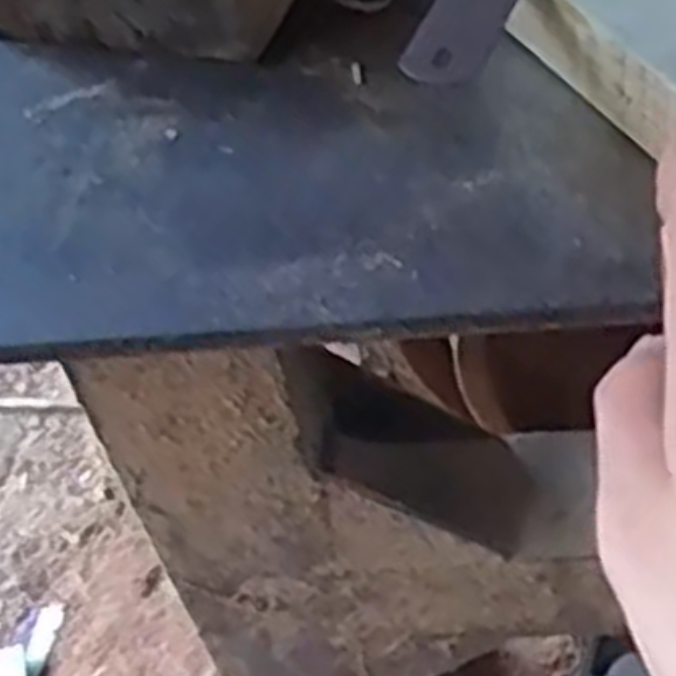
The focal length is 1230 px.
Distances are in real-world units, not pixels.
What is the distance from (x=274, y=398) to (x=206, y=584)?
0.645 ft

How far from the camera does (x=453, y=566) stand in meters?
0.709

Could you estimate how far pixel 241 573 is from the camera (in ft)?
2.380

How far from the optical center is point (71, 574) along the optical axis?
127.0 cm

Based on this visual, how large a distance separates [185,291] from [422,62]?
83 mm

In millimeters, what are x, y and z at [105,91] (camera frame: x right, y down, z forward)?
(-68, -73, 360)

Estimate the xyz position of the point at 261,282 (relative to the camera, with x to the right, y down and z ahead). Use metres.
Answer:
(-0.019, -0.014, 0.307)

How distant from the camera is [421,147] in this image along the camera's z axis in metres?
0.323

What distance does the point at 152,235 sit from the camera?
0.319 meters

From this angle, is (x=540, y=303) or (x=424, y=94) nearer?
(x=540, y=303)

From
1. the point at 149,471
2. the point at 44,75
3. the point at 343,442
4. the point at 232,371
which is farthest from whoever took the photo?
the point at 343,442

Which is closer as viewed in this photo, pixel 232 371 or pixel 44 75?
pixel 44 75

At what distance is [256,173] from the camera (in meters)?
0.333

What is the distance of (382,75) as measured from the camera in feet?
1.145

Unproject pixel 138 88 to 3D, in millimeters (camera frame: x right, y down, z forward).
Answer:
(-59, -73, 359)

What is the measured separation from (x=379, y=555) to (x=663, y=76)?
17.99 inches

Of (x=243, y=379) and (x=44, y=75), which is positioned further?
(x=243, y=379)

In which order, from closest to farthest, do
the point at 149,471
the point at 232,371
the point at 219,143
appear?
the point at 219,143, the point at 232,371, the point at 149,471

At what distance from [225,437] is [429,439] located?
0.168 metres

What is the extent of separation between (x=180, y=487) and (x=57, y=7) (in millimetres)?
340

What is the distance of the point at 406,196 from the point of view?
1.027 ft

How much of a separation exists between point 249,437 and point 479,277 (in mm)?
334

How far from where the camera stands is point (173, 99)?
35.2 centimetres
